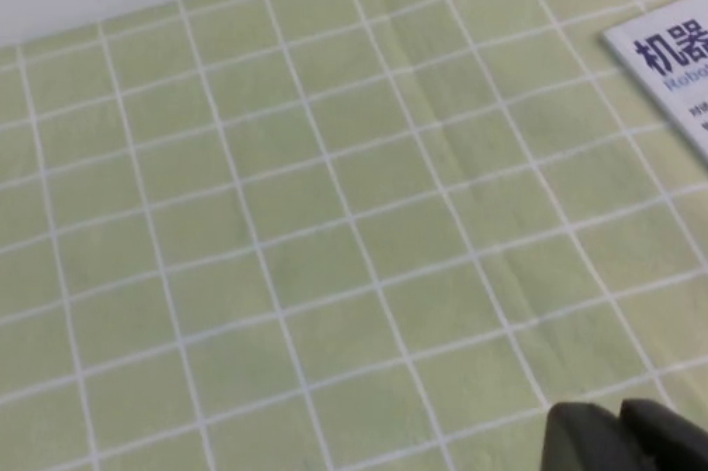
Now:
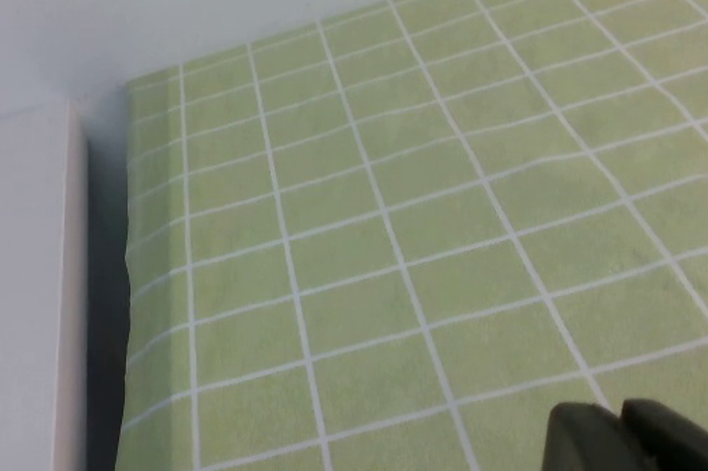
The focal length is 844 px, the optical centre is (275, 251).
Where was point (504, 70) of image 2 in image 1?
[212, 171]
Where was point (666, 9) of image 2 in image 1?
[373, 103]
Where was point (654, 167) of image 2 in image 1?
[335, 342]
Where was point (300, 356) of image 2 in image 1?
out of view
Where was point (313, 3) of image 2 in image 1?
[11, 28]
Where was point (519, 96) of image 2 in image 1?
[224, 215]
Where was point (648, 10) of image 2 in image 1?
[356, 101]
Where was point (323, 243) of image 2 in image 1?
[16, 416]
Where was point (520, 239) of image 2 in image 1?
[209, 429]
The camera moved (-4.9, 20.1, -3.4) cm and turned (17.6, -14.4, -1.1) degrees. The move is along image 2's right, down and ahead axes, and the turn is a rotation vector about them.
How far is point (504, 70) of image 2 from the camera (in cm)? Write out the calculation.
Match in image 1: (212, 171)
Lens distortion: small
Corrected for the turn = (212, 171) rotated by (-17.6, 14.4, 1.1) degrees = (427, 436)
Parallax in y = 436 − 70 = 366 px
Pixels from centre = 436 − 251 = 185 px
Depth = (focal length × move down − pixels from centre × move ahead) ÷ parallax = (844 × 20.1 − 185 × (-3.4)) ÷ 366 = (16964.4 − (-629)) ÷ 366 = 17593.4 ÷ 366 = 48.1 cm
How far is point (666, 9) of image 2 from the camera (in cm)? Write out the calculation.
Match in image 1: (373, 103)
Lens distortion: small
Corrected for the turn = (373, 103) rotated by (-17.6, 14.4, 1.1) degrees = (600, 369)
Parallax in y = 369 − 9 = 360 px
Pixels from centre = 369 − 251 = 118 px
Depth = (focal length × move down − pixels from centre × move ahead) ÷ parallax = (844 × 20.1 − 118 × (-3.4)) ÷ 360 = (16964.4 − (-401.2)) ÷ 360 = 17365.6 ÷ 360 = 48.2 cm
